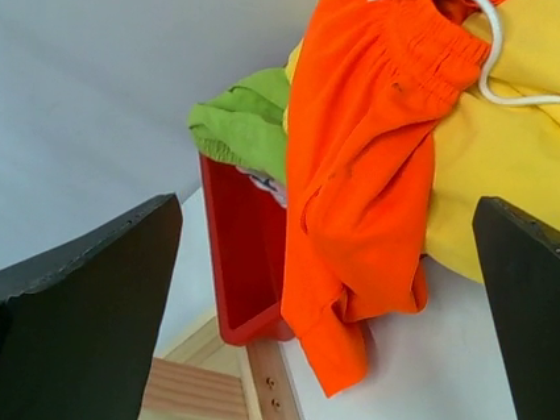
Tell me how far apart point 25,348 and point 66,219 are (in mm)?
705

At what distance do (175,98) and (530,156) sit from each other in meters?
0.465

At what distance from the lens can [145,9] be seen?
1.907 ft

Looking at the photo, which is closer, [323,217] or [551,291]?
[551,291]

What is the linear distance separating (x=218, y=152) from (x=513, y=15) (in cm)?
38.0

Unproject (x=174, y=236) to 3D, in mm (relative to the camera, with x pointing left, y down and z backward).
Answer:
(31, 7, -160)

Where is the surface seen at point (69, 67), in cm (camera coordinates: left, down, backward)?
(23.9, -16.4, -60.6)

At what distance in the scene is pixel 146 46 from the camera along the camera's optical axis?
0.609 m

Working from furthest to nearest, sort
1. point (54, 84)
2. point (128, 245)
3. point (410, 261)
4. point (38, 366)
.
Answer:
point (54, 84)
point (410, 261)
point (128, 245)
point (38, 366)

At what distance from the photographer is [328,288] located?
1.348 feet

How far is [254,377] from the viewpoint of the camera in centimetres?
49.3

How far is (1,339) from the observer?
0.080 metres

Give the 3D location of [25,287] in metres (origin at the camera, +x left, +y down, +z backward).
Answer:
(0.042, 0.013, -0.091)

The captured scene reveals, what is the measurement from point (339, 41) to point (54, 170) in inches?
17.00

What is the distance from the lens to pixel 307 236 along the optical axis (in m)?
0.390

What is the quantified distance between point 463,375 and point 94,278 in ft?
1.280

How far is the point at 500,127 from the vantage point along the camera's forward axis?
328 mm

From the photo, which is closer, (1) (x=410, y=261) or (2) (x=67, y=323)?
(2) (x=67, y=323)

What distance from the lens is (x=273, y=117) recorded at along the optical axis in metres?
0.570

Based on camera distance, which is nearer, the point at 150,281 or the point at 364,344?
the point at 150,281

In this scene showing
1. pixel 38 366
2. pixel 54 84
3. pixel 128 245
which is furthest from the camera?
pixel 54 84

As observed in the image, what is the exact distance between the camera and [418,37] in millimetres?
352

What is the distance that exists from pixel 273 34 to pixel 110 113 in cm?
22.3
